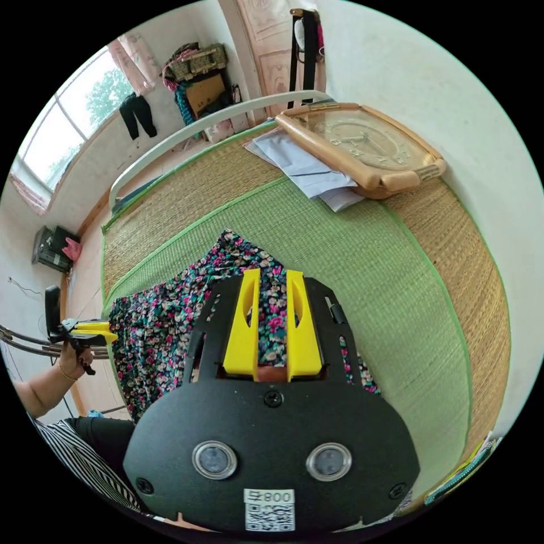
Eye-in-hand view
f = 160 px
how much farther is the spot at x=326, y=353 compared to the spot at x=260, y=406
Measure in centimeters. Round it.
The spot at x=326, y=353 sits 2 cm further back.
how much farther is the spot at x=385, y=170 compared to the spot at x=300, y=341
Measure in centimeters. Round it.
The spot at x=385, y=170 sits 16 cm further back.
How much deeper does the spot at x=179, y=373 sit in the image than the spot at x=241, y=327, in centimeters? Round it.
13 cm, approximately.
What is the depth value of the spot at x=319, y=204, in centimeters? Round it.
26 cm from the camera.
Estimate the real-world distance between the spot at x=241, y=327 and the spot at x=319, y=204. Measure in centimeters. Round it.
It comes to 26 cm.
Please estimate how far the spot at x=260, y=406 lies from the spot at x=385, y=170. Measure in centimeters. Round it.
~38 cm
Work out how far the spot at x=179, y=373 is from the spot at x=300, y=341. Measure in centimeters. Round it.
Roughly 25 cm.
